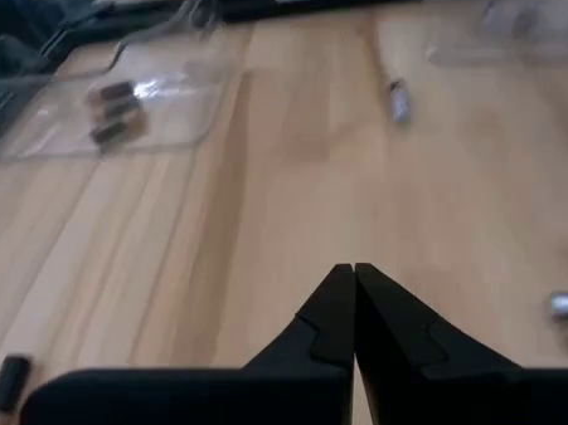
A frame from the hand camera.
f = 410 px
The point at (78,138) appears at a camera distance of 0.389 metres.
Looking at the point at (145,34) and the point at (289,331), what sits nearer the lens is the point at (289,331).
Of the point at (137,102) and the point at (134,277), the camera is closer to the point at (134,277).
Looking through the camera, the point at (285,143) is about 0.346 metres away.
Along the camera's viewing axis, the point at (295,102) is 0.384 metres out.
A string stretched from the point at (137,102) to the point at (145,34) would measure 0.109 metres.
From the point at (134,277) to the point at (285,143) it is 0.158 metres.
